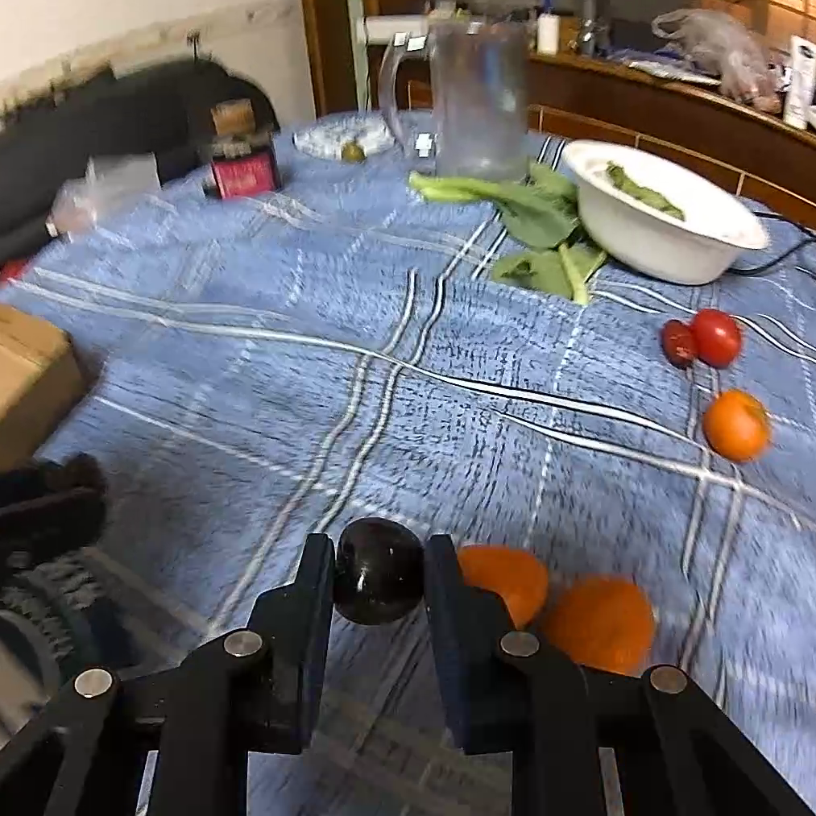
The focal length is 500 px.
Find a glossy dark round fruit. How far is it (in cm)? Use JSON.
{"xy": [379, 581], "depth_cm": 11.3}
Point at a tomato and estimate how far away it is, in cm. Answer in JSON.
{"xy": [715, 337], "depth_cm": 21.2}
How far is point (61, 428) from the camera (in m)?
0.22
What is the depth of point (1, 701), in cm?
12.7
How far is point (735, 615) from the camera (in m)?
0.13
